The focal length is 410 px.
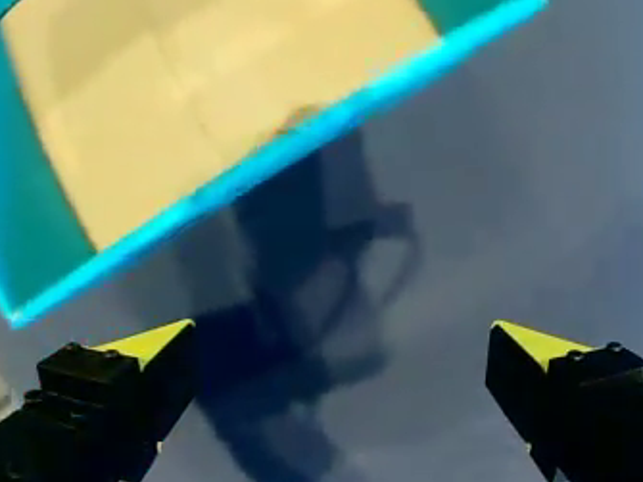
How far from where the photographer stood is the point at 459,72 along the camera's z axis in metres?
0.315

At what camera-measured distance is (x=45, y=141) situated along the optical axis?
304 millimetres

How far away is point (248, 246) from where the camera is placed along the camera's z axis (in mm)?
333

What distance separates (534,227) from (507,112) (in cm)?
11.0

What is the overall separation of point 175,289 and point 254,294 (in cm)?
7.0

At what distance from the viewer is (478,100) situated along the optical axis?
0.320m

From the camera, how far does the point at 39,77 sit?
0.292m

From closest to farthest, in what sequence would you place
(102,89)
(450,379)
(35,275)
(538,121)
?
(35,275) < (102,89) < (538,121) < (450,379)

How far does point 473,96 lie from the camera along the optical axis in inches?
12.55

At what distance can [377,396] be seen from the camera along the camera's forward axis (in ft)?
1.197

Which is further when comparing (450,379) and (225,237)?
(450,379)

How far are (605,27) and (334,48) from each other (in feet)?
0.988

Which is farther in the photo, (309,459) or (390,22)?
(309,459)

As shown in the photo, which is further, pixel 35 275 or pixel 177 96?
pixel 177 96

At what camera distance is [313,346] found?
35.2cm

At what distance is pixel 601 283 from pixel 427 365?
0.683 feet

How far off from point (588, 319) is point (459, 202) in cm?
20.9

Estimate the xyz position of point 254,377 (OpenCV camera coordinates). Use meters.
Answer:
(-0.062, 0.126, 0.356)

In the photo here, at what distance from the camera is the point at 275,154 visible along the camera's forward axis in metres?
0.185

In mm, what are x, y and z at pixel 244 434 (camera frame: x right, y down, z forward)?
(-77, 195, 368)

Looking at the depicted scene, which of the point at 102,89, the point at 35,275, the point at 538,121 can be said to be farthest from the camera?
the point at 538,121

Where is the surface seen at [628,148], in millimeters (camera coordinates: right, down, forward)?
(327, -85, 335)

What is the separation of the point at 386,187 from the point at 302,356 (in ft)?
0.542
